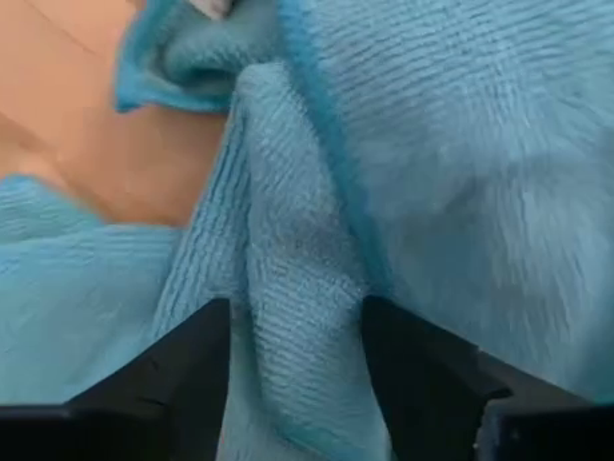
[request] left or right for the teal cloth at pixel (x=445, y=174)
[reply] right
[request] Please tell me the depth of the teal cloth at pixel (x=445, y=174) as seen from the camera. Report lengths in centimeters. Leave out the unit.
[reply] 9.5
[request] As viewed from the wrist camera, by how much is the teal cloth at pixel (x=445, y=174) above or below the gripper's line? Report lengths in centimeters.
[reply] up by 3.6
